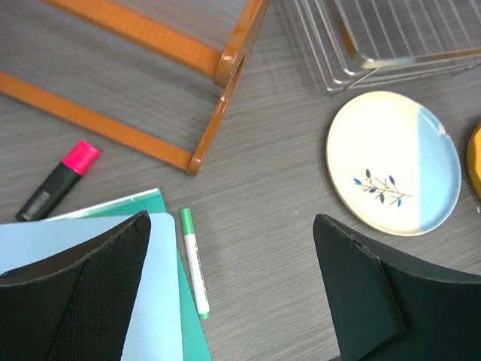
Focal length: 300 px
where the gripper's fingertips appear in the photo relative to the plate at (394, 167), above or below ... below
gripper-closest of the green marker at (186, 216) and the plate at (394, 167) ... the green marker
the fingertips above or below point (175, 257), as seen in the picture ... above
